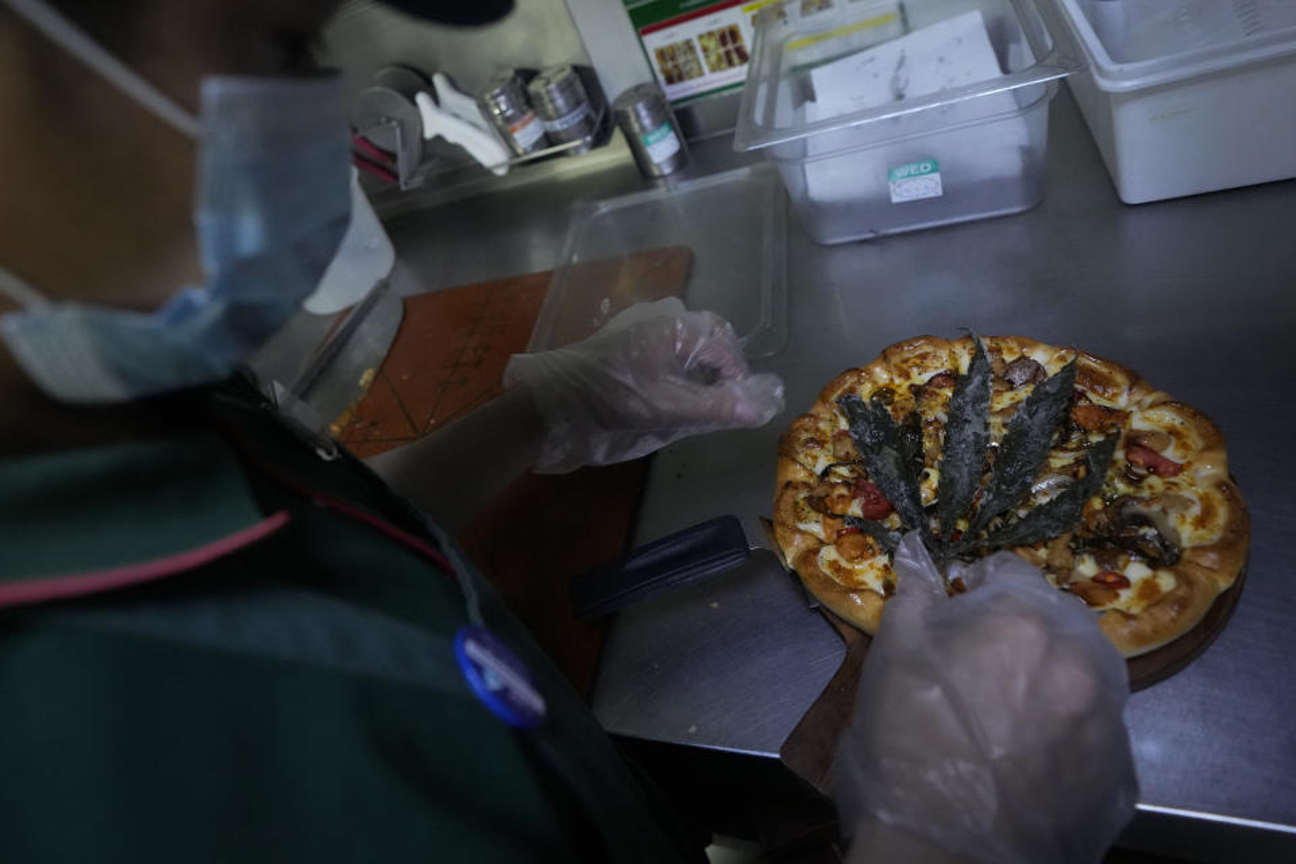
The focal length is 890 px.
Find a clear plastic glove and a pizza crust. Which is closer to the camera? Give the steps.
Clear plastic glove: pixel (641, 386), depth ≈ 62.4 cm
Pizza crust: pixel (1102, 389), depth ≈ 54.9 cm
Comparison: 54.9 < 62.4
Closer to the camera: pizza crust
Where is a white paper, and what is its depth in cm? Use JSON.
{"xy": [915, 80], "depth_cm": 72.0}
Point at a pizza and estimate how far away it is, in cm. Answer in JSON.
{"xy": [1013, 481], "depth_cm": 51.6}
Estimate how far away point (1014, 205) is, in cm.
72.7
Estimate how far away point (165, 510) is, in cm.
34.3
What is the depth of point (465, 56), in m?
0.917
